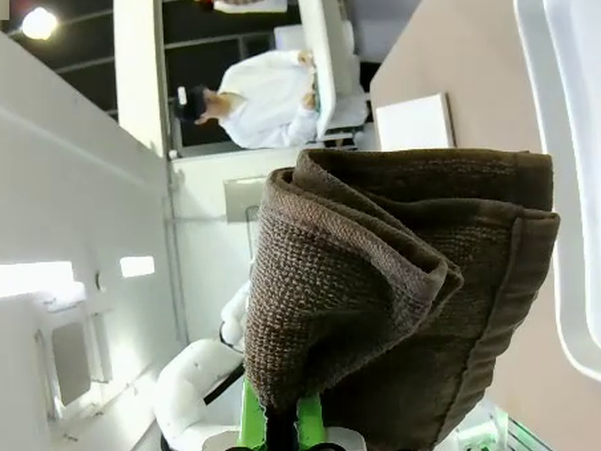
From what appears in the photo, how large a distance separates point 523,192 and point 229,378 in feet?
3.339

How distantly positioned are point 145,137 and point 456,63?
17.347ft

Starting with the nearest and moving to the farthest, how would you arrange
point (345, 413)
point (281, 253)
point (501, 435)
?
point (281, 253) → point (345, 413) → point (501, 435)

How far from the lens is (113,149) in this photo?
4.251 m

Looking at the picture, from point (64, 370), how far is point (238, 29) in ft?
15.565

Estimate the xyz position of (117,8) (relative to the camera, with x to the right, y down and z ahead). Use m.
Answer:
(-2.260, -2.793, 5.471)

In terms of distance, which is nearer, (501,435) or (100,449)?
(501,435)

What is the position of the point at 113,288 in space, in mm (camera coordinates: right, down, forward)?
(-1537, 506, 3790)

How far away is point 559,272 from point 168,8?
6461 millimetres

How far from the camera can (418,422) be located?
0.142 m

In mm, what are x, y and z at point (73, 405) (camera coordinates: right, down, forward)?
(-1456, 1151, 2756)

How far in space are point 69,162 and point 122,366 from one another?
169.1 centimetres

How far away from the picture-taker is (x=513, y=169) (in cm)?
13.2

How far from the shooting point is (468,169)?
13.3 cm

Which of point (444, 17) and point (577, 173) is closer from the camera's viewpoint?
point (577, 173)

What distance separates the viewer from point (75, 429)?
2682mm

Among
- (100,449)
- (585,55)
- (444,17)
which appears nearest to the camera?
(585,55)

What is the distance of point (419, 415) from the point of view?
0.142 metres

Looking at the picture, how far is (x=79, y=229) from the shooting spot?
130.32 inches

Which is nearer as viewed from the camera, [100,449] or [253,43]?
[100,449]

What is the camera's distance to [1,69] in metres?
2.426

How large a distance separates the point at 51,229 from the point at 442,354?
10.549ft

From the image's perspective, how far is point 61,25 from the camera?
5315mm
